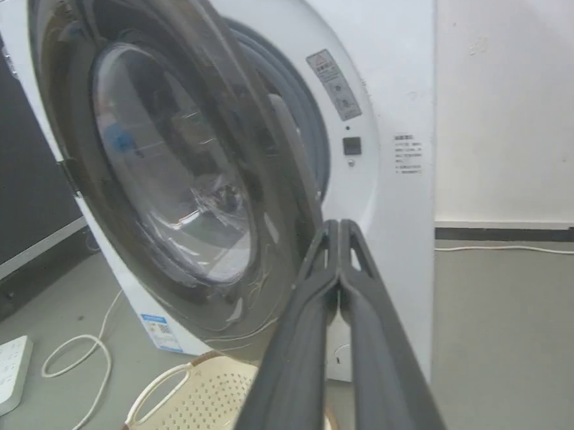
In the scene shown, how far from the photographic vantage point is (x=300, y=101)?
0.38 metres

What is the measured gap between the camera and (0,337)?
3.336 feet

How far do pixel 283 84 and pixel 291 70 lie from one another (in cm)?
1.9

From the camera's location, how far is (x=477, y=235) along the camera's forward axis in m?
0.88

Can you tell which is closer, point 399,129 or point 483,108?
point 399,129

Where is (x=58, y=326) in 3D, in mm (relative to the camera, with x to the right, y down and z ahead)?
(-666, 326, 1004)

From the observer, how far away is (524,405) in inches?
19.29

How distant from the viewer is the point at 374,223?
39.8 centimetres

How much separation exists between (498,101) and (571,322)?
54.3cm

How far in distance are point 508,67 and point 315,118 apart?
0.62 metres

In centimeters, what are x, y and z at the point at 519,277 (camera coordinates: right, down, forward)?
(59.8, 16.2, 74.0)

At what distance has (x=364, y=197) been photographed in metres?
0.41

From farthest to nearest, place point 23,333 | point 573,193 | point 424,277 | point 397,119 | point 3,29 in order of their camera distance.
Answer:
point 23,333
point 573,193
point 3,29
point 424,277
point 397,119

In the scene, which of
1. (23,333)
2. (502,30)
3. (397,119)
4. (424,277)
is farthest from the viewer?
(23,333)

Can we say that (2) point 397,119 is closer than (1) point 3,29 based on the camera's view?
Yes

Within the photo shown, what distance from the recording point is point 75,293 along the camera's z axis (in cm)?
115.2

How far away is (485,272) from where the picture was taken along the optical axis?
0.79 m

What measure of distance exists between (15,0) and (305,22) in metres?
0.41

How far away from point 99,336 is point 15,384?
0.625 ft

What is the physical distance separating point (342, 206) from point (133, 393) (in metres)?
0.63

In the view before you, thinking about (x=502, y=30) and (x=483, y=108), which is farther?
(x=483, y=108)

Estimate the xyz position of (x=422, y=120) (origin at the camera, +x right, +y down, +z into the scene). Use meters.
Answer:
(0.142, -0.100, 0.317)

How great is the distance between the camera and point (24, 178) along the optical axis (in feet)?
3.59
